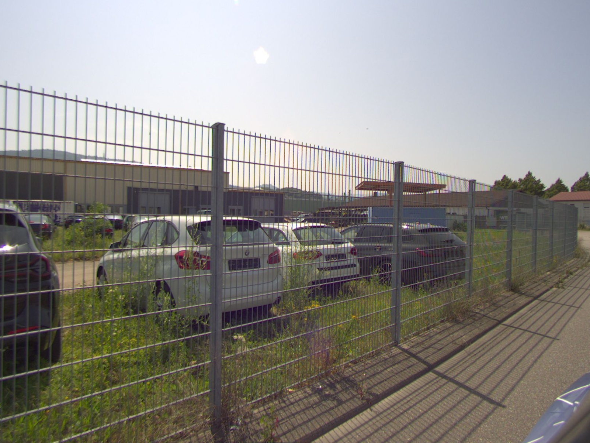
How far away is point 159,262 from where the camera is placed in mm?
4909

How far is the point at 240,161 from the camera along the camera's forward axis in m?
2.73

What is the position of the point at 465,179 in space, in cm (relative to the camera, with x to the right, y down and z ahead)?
(261, -62, 577)

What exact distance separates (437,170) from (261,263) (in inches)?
105

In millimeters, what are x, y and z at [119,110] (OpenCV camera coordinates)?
(-1046, -637, 2119)

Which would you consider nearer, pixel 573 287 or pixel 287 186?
pixel 287 186

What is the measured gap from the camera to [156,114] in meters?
2.25

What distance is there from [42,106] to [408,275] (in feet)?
22.8

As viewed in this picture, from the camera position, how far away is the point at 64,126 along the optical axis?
6.16 ft

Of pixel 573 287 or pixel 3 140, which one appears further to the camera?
pixel 573 287

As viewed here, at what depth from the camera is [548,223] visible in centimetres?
1072

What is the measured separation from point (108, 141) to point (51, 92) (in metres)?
0.36

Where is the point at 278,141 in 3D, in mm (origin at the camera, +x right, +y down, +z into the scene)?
(-141, -624, 2977)

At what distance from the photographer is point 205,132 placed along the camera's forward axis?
2.50 metres

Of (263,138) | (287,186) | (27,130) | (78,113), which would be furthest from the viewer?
(287,186)

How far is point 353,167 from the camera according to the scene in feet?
12.3

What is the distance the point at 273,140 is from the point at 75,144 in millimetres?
1462

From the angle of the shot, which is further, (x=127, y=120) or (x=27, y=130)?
(x=127, y=120)

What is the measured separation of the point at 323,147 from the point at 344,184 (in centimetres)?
52

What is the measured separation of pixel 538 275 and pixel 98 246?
10747 mm

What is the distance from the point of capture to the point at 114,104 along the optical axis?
6.81 ft

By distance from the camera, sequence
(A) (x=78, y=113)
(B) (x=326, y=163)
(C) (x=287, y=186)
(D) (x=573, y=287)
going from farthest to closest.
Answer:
(D) (x=573, y=287) → (B) (x=326, y=163) → (C) (x=287, y=186) → (A) (x=78, y=113)

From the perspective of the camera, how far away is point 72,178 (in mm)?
1912
